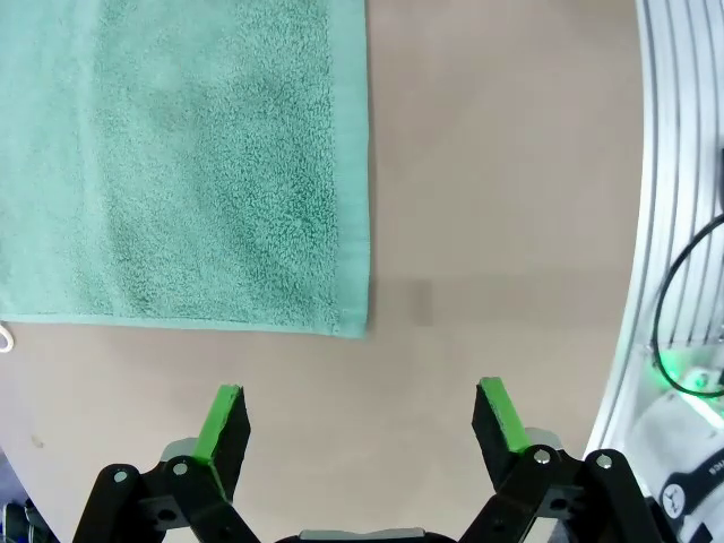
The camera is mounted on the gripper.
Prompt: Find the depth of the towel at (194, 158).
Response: It's 20.5 cm away.

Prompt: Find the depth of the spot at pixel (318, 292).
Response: It's 22.2 cm away.

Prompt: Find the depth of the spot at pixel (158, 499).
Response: It's 8.5 cm away.

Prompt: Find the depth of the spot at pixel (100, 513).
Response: It's 7.1 cm away.

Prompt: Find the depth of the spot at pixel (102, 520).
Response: It's 6.9 cm away.

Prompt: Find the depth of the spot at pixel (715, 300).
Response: It's 33.7 cm away.

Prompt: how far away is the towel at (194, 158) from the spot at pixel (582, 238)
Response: It comes to 21.5 cm.

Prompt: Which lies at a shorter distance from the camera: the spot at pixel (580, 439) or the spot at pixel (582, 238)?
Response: The spot at pixel (582, 238), it seems.

